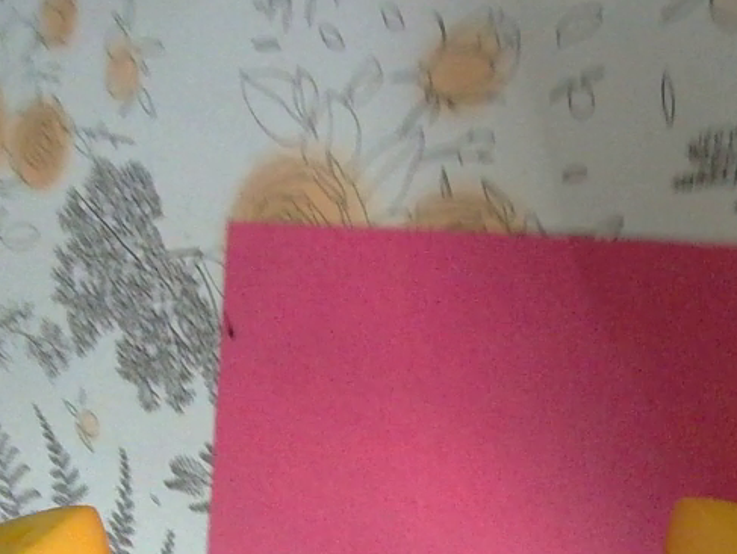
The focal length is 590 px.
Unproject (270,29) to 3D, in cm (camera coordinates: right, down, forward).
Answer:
(-2.4, -6.0, 14.6)

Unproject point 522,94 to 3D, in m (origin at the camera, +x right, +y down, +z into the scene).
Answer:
(0.030, -0.035, 0.115)

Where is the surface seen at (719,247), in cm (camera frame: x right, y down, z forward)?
(5.9, -0.5, 9.7)

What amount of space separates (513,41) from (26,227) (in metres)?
0.163

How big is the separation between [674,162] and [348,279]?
0.068 metres

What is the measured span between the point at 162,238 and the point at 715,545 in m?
0.142

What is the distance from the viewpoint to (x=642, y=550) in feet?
0.330

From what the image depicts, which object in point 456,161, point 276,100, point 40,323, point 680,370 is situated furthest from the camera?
point 40,323

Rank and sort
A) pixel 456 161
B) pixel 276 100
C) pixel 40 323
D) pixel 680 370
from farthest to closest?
1. pixel 40 323
2. pixel 276 100
3. pixel 456 161
4. pixel 680 370

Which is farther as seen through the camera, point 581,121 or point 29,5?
point 29,5

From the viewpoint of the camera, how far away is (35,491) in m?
0.190

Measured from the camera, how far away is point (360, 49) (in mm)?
133

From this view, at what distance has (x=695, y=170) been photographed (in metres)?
0.099

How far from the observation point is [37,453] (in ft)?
0.623

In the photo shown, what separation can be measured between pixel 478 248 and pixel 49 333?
5.64 inches

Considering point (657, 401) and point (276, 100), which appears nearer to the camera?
point (657, 401)

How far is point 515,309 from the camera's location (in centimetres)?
11.4

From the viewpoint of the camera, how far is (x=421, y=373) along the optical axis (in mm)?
123

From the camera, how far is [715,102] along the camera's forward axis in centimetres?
9.8

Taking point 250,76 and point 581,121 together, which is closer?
point 581,121

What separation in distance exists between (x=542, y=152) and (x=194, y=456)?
115 mm

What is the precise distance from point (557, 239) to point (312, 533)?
87 millimetres

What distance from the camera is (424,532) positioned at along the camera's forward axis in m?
0.122
